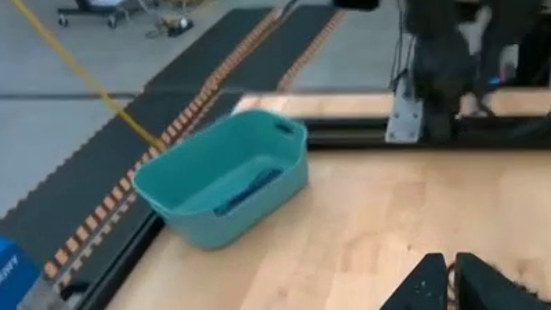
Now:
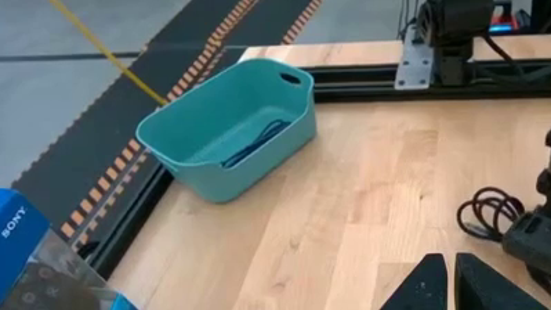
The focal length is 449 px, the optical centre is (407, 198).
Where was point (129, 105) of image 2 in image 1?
[121, 146]
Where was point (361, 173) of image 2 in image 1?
[350, 223]
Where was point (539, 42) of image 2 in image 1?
[524, 98]
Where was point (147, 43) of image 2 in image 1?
[144, 85]
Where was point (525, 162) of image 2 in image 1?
[510, 215]
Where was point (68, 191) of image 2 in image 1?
[54, 231]
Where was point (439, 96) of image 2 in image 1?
[428, 148]
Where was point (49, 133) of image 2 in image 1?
[38, 171]
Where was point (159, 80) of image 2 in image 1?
[153, 122]
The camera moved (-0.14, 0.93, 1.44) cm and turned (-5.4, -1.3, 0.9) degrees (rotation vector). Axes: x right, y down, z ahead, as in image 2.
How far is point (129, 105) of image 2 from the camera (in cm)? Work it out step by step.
Same point in image 1: (121, 146)
Lens distortion: small
With the camera's turn undone = (121, 146) rotated by (5.4, 1.3, -0.9) degrees = (130, 108)
Parallax in y = 108 - 105 = 3 px, too small to triangulate
Depth by eye ≈ 231.8 cm
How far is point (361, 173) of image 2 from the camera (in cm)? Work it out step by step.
Same point in image 1: (350, 223)
Lens distortion: small
With the camera's turn undone = (350, 223) rotated by (5.4, 1.3, -0.9) degrees = (360, 181)
Parallax in y = 181 - 173 = 8 px, too small to triangulate
Depth by eye ≈ 55.8 cm
